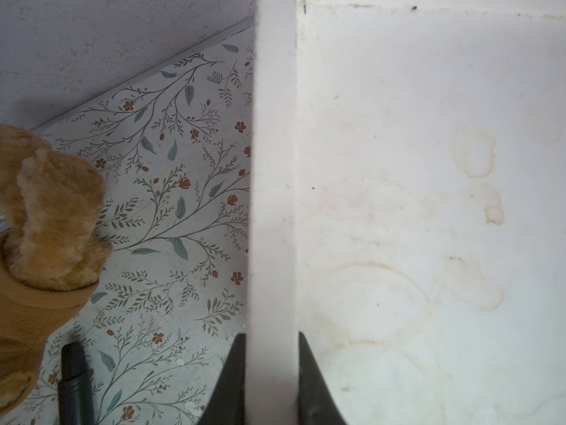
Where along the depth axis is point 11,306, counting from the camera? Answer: Roughly 23.0 centimeters from the viewpoint.
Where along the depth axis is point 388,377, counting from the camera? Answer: It's roughly 10.5 centimeters from the lens.
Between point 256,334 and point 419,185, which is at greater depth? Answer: Point 419,185, it's more distant.
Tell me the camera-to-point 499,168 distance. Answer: Estimated at 11.9 centimeters.
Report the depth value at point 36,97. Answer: 32.5 centimeters or so.
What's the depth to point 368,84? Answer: It's roughly 12.1 centimeters from the lens.
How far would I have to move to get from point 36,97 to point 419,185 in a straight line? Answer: Roughly 48.1 centimeters.
